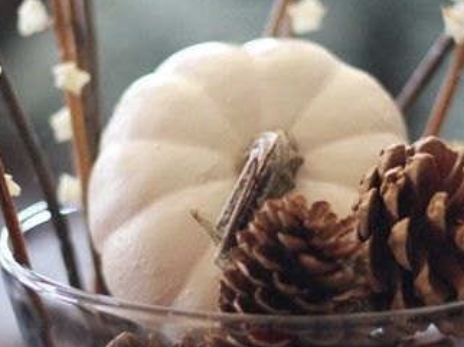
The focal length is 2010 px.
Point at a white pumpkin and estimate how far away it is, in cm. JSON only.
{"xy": [212, 147], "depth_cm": 59.3}
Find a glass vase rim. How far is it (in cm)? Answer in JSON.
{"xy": [183, 313], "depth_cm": 50.6}
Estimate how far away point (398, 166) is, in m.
0.535
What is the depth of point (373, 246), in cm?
52.9
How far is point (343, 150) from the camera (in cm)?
59.3
